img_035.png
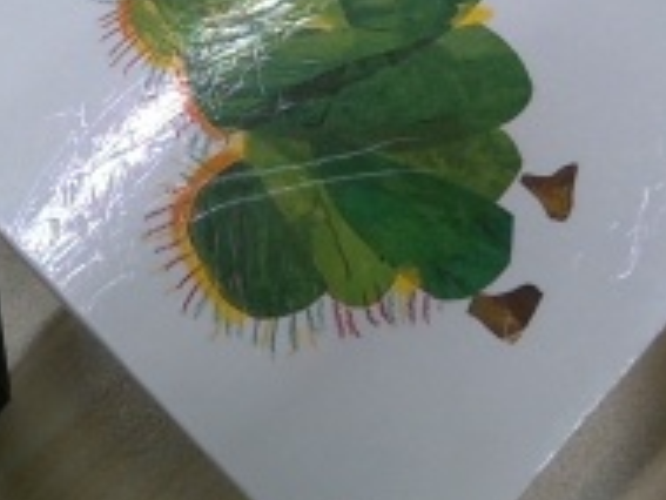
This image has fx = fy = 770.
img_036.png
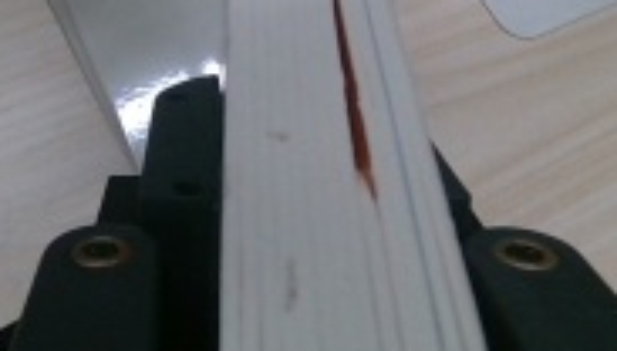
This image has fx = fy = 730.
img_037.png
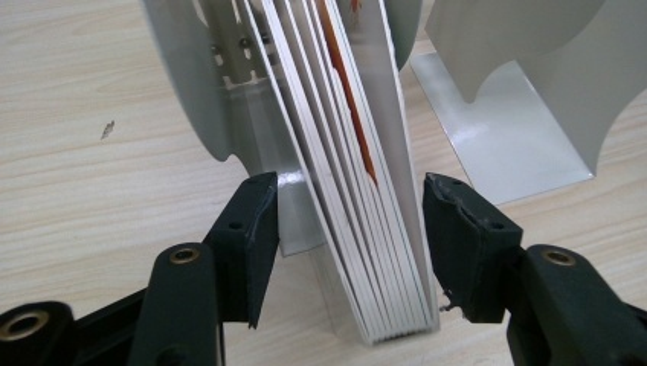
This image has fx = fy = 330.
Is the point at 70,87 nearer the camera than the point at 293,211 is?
No.
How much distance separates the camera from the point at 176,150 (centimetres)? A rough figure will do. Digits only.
23
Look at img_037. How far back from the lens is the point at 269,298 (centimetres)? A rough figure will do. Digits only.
19
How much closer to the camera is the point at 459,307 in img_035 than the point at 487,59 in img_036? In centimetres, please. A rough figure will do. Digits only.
18
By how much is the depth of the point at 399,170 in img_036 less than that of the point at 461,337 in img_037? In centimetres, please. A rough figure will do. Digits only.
11
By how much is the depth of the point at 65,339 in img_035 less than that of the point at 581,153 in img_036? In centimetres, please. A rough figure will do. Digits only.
15
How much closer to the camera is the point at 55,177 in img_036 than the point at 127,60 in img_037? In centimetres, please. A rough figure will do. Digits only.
4
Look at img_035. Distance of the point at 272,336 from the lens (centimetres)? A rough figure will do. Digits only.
7
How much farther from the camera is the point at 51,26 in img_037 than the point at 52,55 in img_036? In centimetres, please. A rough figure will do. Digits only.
4
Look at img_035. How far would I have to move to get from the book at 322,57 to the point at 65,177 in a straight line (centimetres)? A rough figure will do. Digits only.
3
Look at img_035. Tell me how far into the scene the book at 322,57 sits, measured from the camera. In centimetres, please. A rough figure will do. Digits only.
9
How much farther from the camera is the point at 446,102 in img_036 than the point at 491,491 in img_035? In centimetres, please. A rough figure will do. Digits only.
18
